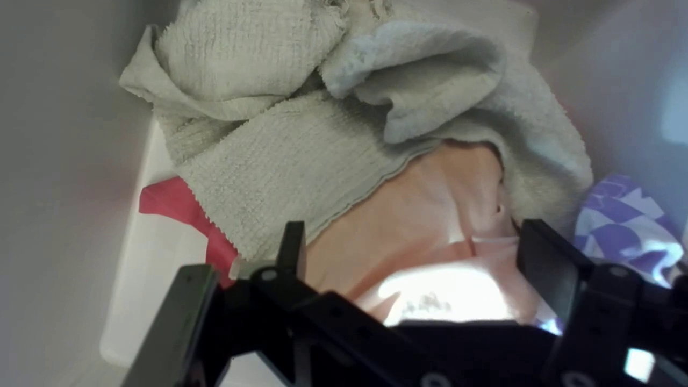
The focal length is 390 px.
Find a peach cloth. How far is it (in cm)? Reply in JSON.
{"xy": [433, 219], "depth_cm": 20.7}
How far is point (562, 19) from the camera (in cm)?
28.1
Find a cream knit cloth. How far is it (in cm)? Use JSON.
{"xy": [287, 144], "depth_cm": 23.9}
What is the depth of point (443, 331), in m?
0.093
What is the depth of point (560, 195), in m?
0.203
